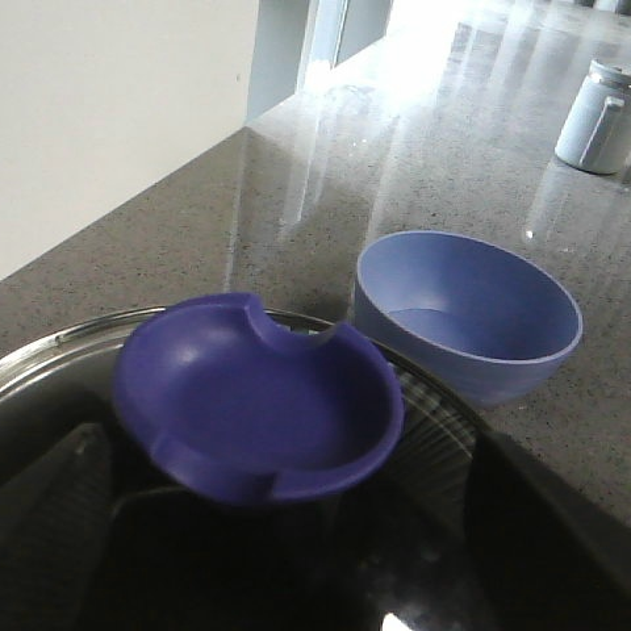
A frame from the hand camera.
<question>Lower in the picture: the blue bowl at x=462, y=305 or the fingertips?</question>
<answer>The fingertips.</answer>
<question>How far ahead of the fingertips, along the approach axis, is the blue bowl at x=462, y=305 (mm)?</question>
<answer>359 mm.</answer>
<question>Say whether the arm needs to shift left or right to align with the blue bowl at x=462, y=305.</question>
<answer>Right.</answer>
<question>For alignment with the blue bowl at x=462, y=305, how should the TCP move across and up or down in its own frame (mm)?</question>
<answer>Right 132 mm / down 113 mm.</answer>
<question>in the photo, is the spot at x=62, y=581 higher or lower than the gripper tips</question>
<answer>Lower.</answer>
